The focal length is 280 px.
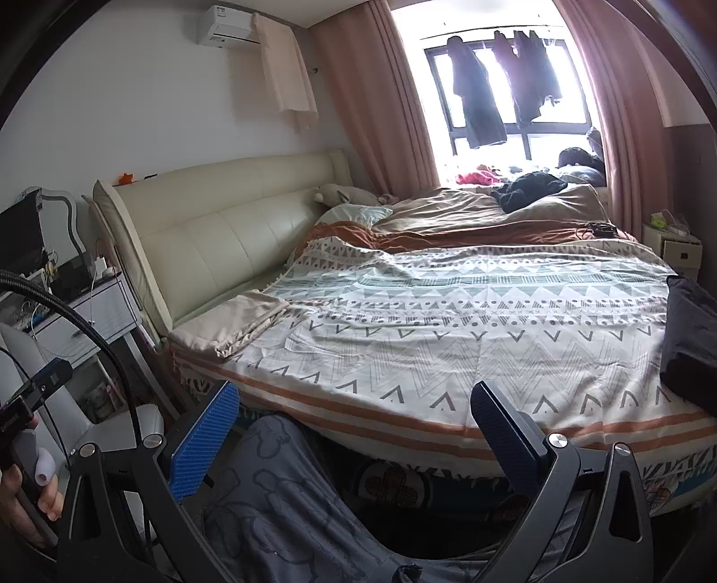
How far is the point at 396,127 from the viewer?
1561 millimetres

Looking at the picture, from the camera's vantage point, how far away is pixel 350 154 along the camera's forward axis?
1.827 metres

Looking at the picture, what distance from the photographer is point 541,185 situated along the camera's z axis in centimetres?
126.3

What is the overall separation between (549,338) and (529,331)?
0.053m

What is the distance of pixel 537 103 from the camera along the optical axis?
1.420m

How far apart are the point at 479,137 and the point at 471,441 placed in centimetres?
226.1

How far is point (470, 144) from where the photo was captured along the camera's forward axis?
186.4cm

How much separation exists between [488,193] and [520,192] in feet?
0.904

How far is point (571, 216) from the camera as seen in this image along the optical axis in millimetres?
1091

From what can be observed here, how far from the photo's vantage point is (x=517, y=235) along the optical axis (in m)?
1.129

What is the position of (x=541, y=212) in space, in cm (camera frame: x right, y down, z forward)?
(90.3, -44.7, 111.3)

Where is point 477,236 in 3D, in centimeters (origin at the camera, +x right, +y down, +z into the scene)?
(57.3, -32.0, 122.5)

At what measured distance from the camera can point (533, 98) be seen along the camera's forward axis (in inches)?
55.67

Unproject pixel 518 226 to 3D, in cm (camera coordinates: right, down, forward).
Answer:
(75.6, -36.4, 112.9)

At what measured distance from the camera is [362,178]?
187.0 cm

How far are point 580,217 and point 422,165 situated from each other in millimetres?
1054

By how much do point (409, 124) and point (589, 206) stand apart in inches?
48.00
